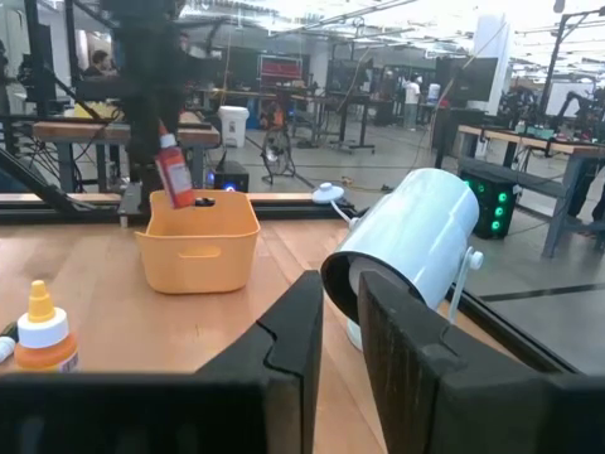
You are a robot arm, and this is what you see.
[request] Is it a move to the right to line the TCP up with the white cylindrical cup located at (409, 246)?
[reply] yes
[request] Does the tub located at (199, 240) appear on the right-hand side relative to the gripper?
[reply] no
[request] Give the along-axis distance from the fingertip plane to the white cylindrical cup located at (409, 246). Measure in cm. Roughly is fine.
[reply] 22
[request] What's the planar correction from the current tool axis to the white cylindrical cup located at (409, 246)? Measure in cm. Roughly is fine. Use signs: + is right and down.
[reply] (8, 8)
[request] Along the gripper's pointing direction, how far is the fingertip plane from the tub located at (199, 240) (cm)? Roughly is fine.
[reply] 32
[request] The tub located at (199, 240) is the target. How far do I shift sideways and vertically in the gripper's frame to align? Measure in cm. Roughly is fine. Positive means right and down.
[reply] (-12, 12)
